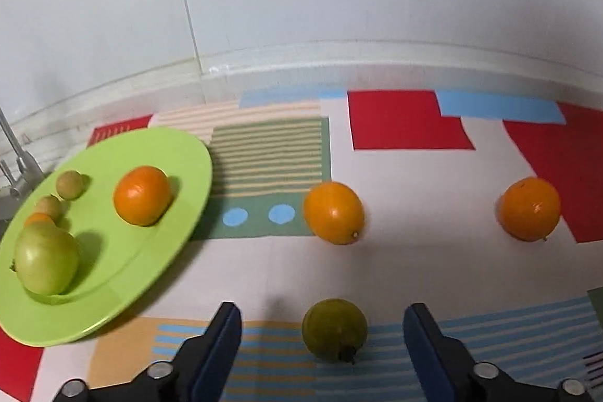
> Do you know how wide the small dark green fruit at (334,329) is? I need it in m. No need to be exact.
Roughly 0.03 m.
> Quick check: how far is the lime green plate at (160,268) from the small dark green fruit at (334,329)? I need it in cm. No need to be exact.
Roughly 10 cm.
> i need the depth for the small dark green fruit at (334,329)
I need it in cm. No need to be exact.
Roughly 13 cm.
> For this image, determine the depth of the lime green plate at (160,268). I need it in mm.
Roughly 157 mm.
